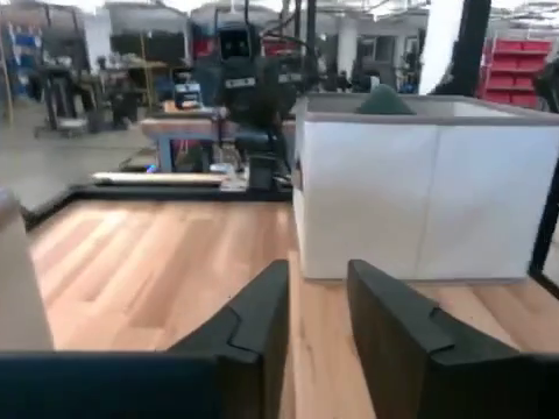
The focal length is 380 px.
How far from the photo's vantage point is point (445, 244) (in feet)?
1.48

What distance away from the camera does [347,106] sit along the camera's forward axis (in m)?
0.66

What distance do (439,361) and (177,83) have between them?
55.7cm

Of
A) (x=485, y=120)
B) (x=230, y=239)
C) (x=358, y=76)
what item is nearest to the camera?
(x=485, y=120)

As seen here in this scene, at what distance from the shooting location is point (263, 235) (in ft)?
1.98

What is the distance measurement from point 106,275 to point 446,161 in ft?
1.43

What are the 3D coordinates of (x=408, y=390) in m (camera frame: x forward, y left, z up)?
(0.066, -0.023, -0.032)

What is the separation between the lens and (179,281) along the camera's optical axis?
0.48m

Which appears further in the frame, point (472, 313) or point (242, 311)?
point (472, 313)

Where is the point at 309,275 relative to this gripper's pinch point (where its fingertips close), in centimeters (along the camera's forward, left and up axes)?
(36.4, -2.4, -6.3)

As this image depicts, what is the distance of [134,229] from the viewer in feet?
2.03

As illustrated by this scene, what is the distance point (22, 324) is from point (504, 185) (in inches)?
17.93

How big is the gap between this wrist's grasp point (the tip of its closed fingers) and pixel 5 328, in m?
0.13

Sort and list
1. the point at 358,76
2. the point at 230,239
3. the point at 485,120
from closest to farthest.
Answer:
the point at 485,120 < the point at 230,239 < the point at 358,76

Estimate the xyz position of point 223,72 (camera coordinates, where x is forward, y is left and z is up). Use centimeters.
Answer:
(50.0, 7.4, 18.0)

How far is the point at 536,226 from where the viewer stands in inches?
17.41

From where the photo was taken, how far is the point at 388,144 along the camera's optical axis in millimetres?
402

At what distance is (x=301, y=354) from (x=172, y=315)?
0.485 feet

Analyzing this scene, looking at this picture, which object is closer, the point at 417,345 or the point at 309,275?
the point at 417,345

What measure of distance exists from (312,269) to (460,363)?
42.0 centimetres

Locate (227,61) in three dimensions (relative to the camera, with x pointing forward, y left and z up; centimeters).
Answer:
(51.7, 7.0, 20.2)

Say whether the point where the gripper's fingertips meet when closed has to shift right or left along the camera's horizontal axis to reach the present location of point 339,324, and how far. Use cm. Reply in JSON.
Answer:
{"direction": "right", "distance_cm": 5.1}

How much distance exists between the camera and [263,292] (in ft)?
0.27

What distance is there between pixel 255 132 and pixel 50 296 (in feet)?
1.33

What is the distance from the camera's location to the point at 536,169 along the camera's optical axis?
1.359 ft

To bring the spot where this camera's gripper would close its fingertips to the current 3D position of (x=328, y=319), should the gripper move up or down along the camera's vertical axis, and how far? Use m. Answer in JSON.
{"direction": "down", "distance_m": 0.099}

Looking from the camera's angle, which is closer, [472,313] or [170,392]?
[170,392]
